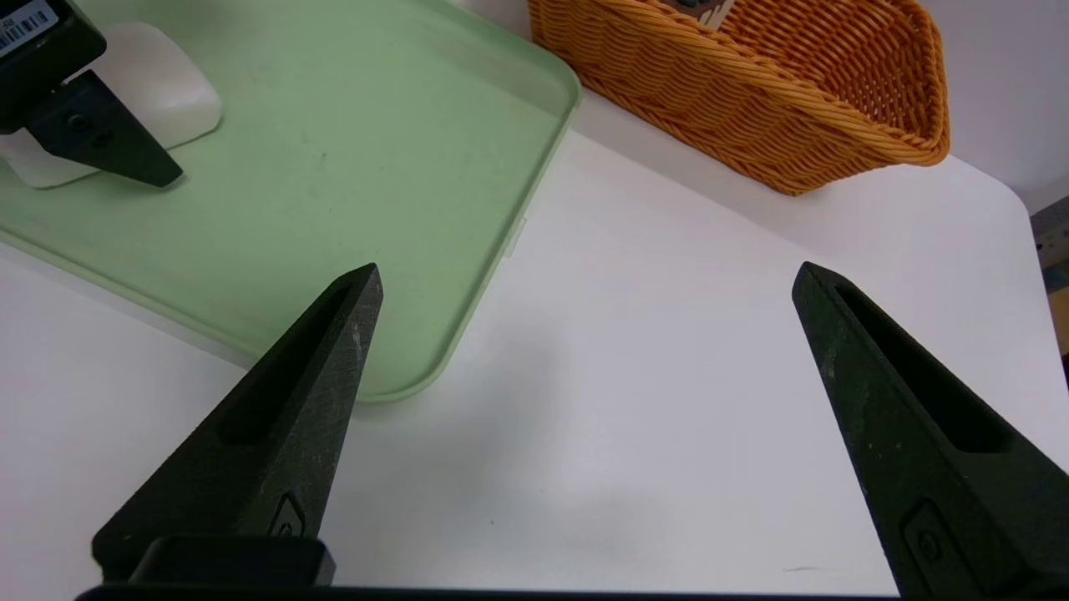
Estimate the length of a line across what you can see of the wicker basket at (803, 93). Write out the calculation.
Actual size ~ 20.9 cm
Opposite edges: (608, 97), (945, 97)
Size in pixels = 945 - 608 = 337 px
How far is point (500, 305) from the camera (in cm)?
27.7
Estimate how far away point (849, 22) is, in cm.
41.3
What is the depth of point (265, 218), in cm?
26.1
